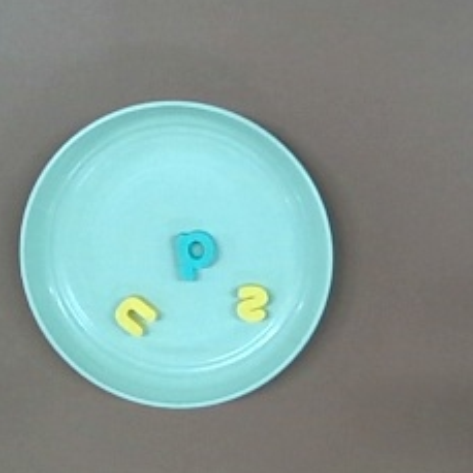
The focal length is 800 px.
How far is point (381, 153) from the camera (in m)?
0.517
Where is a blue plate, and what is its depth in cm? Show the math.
Position in the image: (174, 230)
Endpoints: (21, 255), (331, 255)
Size in pixels = 331 - 21 = 310 px
Real size ≈ 19.7 cm
Distance = focal length × real size / size in pixels = 800 × 19.7 / 310 = 50.8 cm
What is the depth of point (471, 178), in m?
0.519
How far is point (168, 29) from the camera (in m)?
0.505
